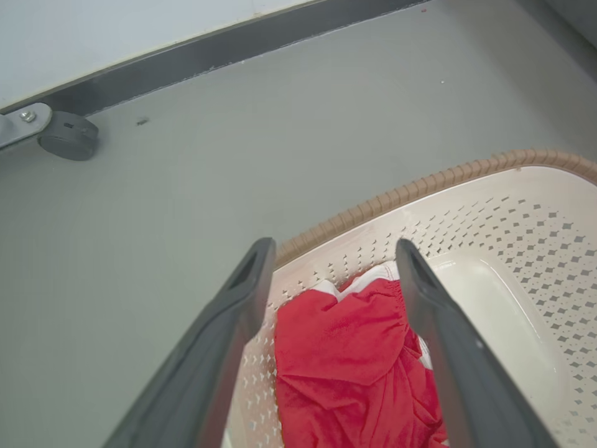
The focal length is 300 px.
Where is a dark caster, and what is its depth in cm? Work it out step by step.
Pixel: (67, 134)
Edges: (61, 157), (79, 115)
Size in pixels = sqrt((79 - 61)**2 + (157 - 115)**2) = 46 px
True size ~ 6.0 cm
Depth = focal length * true size / size in pixels = 300 * 6.0 / 46 = 39.1 cm
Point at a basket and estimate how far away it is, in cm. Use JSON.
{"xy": [555, 249], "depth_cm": 25.1}
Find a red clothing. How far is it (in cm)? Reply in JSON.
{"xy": [343, 361], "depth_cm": 24.6}
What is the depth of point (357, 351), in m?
0.250
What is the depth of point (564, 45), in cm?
44.2
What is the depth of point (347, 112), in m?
0.426
